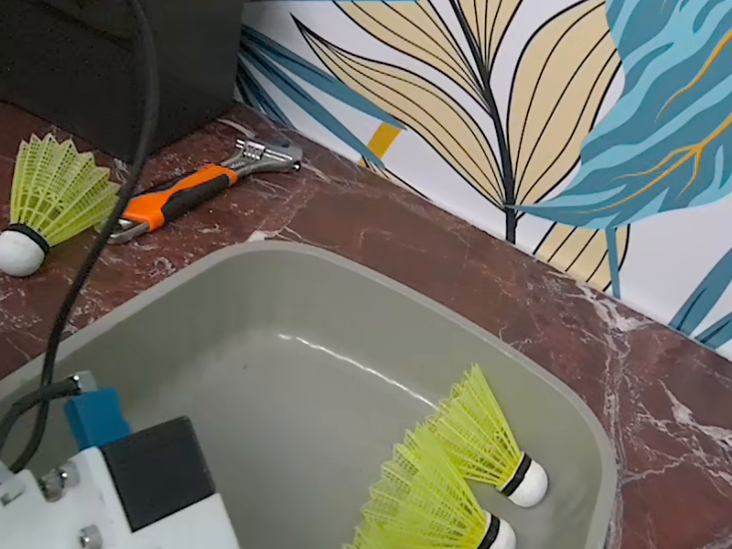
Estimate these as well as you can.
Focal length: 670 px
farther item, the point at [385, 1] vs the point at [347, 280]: The point at [385, 1].
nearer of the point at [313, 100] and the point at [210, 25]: The point at [210, 25].
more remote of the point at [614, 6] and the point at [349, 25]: The point at [349, 25].
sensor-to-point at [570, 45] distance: 54.6 cm.
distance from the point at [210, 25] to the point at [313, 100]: 13.5 cm.
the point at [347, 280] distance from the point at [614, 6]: 30.0 cm.
